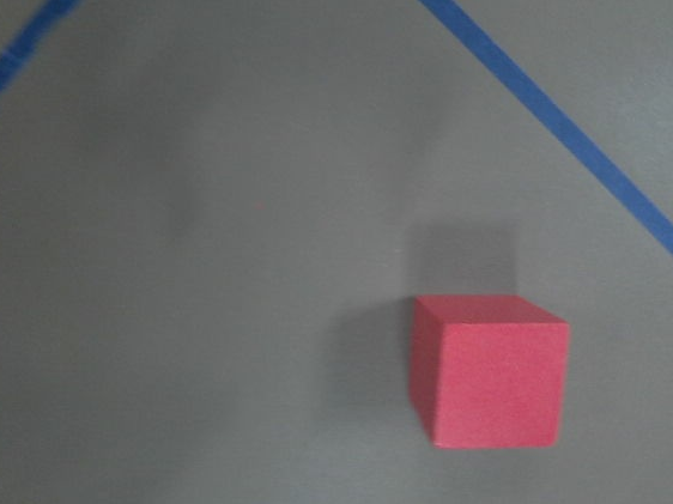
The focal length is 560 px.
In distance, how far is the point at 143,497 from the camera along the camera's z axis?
24.6 cm

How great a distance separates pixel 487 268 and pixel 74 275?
0.18 metres

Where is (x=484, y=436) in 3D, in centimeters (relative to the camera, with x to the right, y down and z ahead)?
(5.3, 6.6, 20.1)

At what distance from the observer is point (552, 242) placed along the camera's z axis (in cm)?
24.6

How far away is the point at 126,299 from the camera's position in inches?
9.23

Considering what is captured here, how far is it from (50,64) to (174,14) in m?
0.05

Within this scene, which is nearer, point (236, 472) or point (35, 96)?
point (35, 96)

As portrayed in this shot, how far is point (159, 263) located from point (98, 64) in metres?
0.08

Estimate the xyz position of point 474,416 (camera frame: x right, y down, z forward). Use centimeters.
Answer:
(4.9, 5.9, 20.0)

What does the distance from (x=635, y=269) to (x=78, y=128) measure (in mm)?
247

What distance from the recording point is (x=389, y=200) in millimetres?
238

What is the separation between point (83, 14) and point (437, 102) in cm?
14.7

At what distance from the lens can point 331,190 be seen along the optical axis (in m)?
0.23

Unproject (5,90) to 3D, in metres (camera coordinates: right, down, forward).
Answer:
(-0.133, -0.065, 0.220)

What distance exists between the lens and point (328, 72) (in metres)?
0.23

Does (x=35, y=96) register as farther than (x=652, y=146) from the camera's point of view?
No

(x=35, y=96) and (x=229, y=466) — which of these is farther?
(x=229, y=466)

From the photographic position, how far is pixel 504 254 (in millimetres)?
245

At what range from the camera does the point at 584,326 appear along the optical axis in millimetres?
252

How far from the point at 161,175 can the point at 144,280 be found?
4.5 centimetres

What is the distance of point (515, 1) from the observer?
23.1 cm
